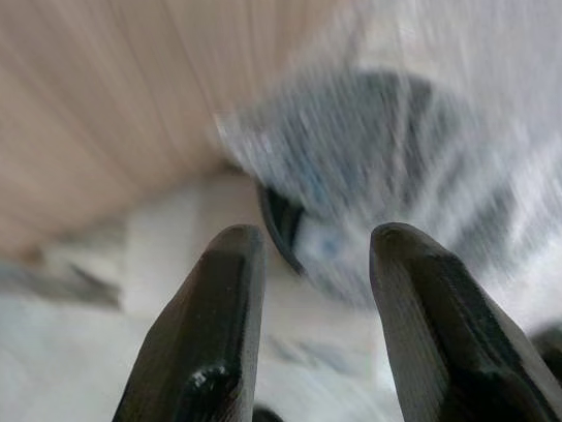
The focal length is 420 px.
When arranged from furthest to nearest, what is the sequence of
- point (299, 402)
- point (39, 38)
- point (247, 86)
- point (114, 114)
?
point (299, 402) → point (247, 86) → point (114, 114) → point (39, 38)

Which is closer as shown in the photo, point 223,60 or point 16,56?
point 16,56

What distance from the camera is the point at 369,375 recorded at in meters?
0.664

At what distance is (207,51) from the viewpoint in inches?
16.37

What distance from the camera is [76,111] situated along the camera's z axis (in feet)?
1.326

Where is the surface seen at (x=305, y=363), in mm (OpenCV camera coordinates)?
(39, 242, 667)

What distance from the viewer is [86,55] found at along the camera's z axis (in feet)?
1.149

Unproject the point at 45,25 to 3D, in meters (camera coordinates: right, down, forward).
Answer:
(-0.172, -0.136, 0.309)

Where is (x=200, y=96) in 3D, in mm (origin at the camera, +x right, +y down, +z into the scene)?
(-90, -129, 479)

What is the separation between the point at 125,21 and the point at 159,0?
32 mm

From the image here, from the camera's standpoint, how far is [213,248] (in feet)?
0.267

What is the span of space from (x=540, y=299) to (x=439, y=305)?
0.782 m

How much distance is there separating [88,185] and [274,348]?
36.9cm

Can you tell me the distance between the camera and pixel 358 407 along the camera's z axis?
650 millimetres

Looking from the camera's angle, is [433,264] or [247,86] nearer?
[433,264]

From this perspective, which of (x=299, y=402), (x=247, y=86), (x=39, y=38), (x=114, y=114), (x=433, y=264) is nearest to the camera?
(x=433, y=264)

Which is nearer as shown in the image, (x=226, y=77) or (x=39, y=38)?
(x=39, y=38)

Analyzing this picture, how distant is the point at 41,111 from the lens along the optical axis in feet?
1.253

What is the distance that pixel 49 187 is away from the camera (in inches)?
19.55

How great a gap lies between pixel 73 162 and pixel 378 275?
0.465 meters

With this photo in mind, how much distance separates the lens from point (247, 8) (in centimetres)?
38.9

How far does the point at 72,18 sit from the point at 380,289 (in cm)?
32.6

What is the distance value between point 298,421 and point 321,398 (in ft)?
0.160
